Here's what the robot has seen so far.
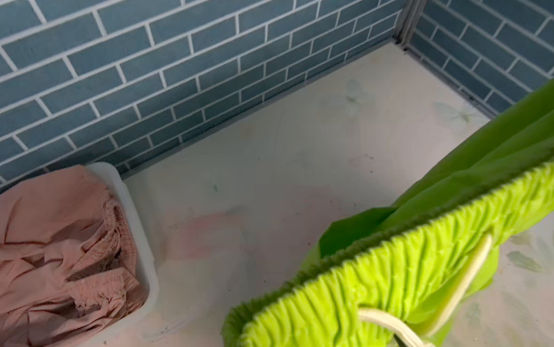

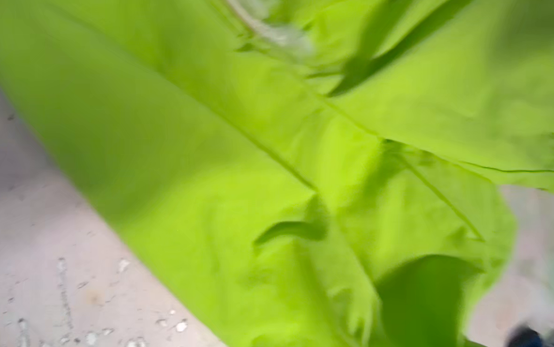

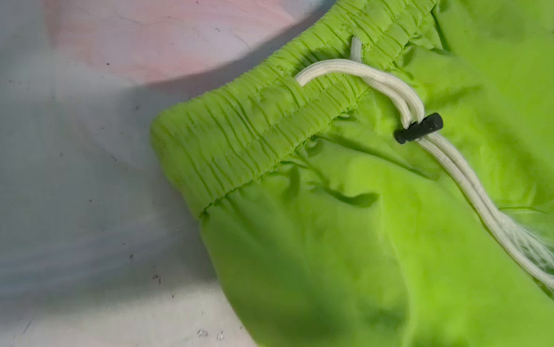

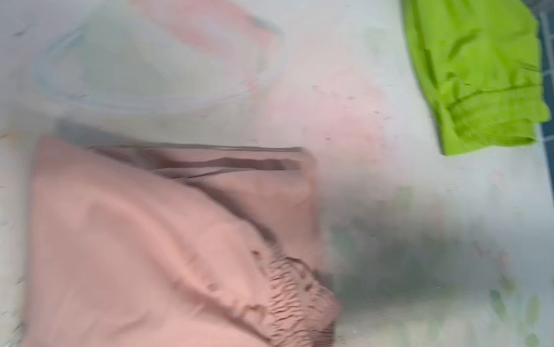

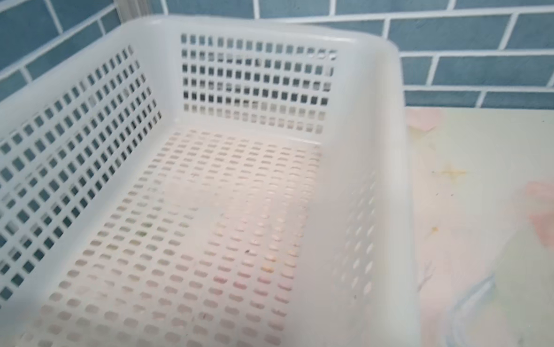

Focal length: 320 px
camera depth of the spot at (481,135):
37.5 cm
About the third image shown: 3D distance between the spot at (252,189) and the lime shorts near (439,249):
10.2 cm
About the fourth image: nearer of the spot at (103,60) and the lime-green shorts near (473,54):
the spot at (103,60)
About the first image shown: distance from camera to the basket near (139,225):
46.2 cm
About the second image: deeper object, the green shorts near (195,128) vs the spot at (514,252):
the spot at (514,252)
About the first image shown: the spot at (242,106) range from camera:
73.3 cm
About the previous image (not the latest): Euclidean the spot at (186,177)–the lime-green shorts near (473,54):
46.9 cm
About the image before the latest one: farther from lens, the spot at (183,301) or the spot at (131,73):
the spot at (131,73)
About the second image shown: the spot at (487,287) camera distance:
25.0 cm
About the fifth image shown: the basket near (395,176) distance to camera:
16.2 cm
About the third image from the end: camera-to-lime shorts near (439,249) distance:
17.1 cm
